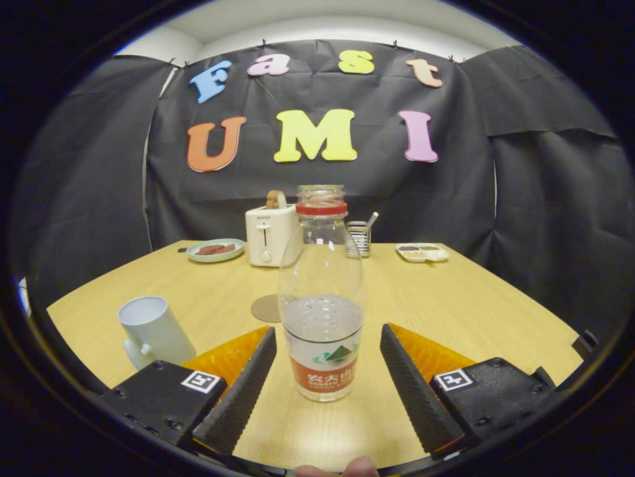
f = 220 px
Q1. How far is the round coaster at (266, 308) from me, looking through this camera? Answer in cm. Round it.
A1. The depth is 35 centimeters.

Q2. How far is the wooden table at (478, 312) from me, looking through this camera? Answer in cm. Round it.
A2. The depth is 28 centimeters.

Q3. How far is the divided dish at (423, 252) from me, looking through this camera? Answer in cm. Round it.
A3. The depth is 56 centimeters.

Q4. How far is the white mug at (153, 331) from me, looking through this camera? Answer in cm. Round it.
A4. The depth is 16 centimeters.

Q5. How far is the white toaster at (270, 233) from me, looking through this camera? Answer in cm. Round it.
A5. The depth is 52 centimeters.

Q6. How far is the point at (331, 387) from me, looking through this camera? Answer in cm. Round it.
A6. The depth is 15 centimeters.

